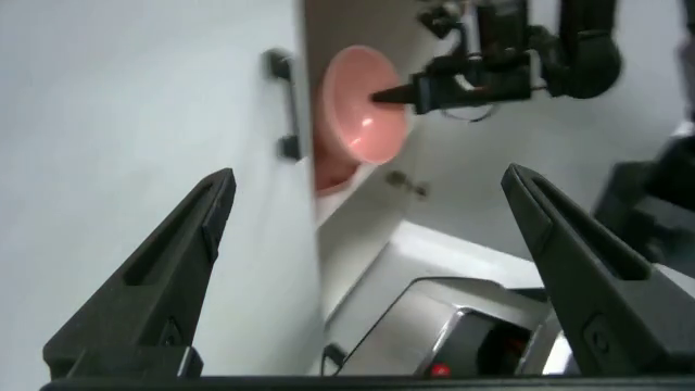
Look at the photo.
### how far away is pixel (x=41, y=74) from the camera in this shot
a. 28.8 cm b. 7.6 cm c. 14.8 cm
c.

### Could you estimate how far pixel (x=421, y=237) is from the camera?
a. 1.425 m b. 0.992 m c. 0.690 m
b.

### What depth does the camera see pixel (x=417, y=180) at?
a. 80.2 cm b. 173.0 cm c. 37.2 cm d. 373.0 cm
a.

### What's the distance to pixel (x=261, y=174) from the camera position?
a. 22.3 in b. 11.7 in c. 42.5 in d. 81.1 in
b.

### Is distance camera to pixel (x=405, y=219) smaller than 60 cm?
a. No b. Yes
a.

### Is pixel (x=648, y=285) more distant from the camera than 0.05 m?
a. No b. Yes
b.

